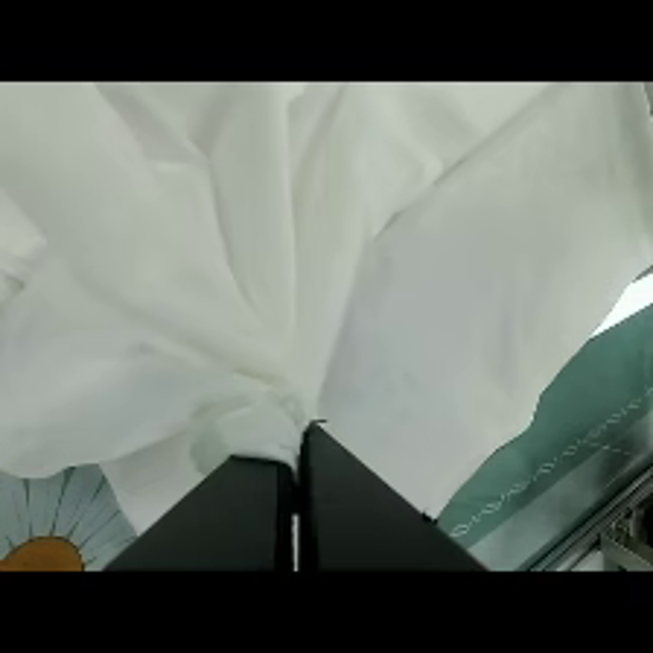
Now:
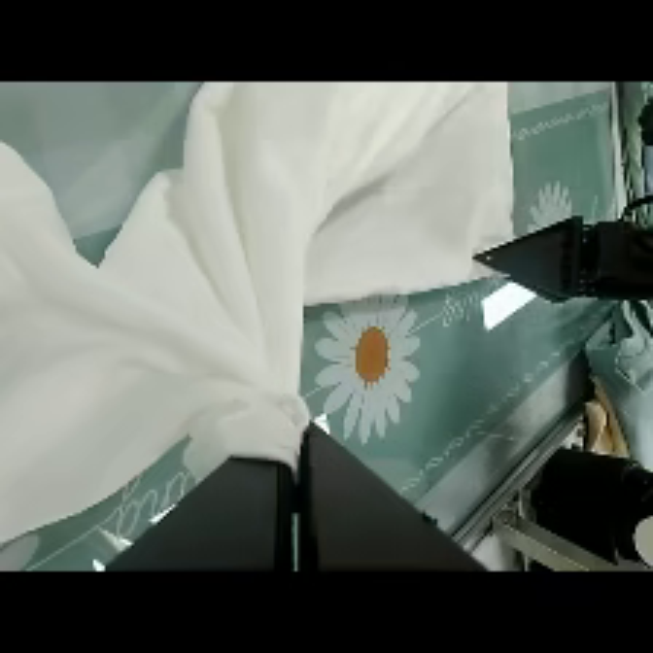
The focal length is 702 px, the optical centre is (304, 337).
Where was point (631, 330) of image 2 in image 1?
out of view
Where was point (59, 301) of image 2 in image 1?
[203, 272]
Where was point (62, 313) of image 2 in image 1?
[205, 283]
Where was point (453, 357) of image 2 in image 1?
[574, 361]
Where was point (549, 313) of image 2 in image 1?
out of view
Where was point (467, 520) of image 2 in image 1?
[573, 532]
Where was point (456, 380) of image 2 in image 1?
[575, 386]
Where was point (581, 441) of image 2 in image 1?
out of view
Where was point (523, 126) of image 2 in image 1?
out of view
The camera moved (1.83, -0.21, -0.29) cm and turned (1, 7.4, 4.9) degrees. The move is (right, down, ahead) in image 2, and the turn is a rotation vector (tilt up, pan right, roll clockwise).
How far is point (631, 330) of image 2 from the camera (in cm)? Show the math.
Match in image 1: out of view, so can't triangulate
Depth ≈ 75.8 cm
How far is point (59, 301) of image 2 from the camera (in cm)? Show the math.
Match in image 1: (203, 272)
Lens distortion: small
With the camera's turn undone = (203, 272) rotated by (-1, -7.4, -4.9) degrees = (104, 296)
Shift in x = 104 - 59 = 45 px
Pixels from centre = 104 - 304 = -200 px
Depth = (focal length × move right - pixels from centre × move ahead) / shift = (702 × 1.83 - (-200) × (-0.29)) / 45 = (1284.66 - 58) / 45 = 1226.66 / 45 = 27.3 cm
